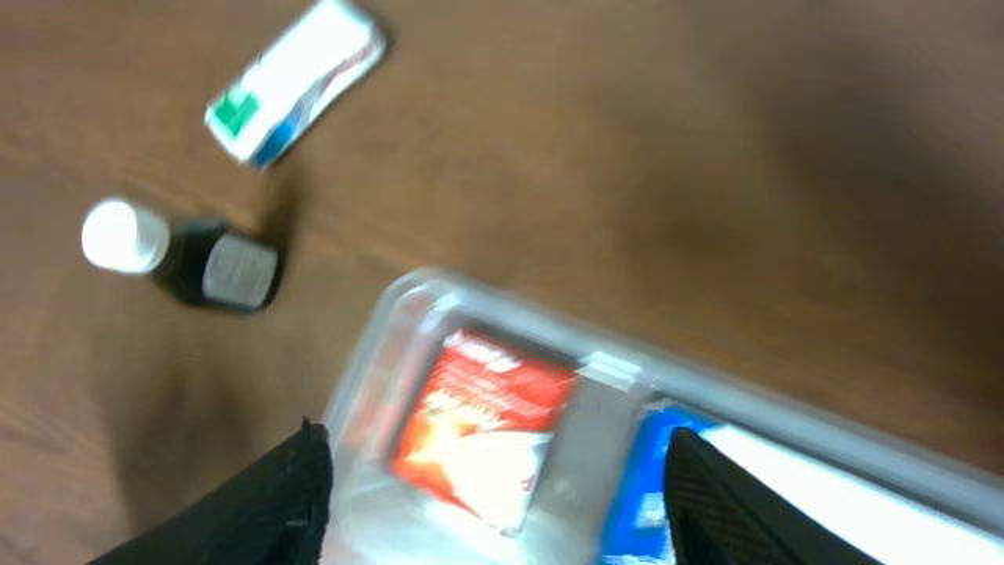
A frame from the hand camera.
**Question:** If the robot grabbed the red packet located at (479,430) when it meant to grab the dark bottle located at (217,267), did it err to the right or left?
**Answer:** right

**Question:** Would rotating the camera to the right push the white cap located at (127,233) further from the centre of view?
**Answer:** yes

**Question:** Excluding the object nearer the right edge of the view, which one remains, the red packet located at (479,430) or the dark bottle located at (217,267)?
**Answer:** the dark bottle

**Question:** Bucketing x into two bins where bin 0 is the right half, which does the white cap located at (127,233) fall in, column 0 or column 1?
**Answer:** column 1

